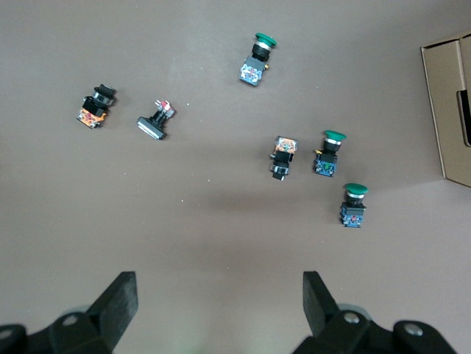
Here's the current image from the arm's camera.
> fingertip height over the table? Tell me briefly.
The fingertips are 15.1 inches off the table.
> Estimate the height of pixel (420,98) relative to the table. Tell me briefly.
Measured up from the table, pixel (420,98) is at 0.0 inches.
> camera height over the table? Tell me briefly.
The lens's height over the table is 20.7 inches.
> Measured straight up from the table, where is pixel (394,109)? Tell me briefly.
Measured up from the table, pixel (394,109) is at 0.0 inches.
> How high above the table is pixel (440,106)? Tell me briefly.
Relative to the table, the height of pixel (440,106) is 1.1 inches.
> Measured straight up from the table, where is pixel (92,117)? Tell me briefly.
Relative to the table, the height of pixel (92,117) is 1.0 inches.
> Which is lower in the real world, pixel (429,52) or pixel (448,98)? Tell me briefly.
Of pixel (429,52) and pixel (448,98), pixel (429,52) is lower.
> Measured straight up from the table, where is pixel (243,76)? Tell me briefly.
Relative to the table, the height of pixel (243,76) is 0.9 inches.
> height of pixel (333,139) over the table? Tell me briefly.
Pixel (333,139) is 1.1 inches above the table.
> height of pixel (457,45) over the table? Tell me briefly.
Measured up from the table, pixel (457,45) is at 3.1 inches.
